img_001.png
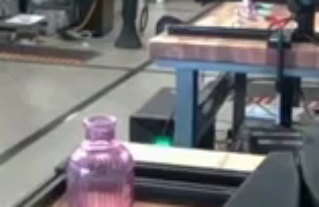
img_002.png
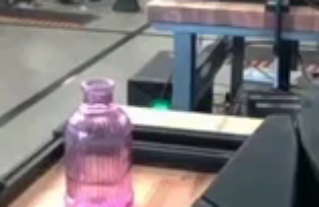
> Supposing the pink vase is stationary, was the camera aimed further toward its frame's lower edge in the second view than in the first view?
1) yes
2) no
1
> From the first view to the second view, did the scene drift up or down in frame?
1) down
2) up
2
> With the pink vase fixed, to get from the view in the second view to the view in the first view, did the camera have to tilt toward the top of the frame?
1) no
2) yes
2
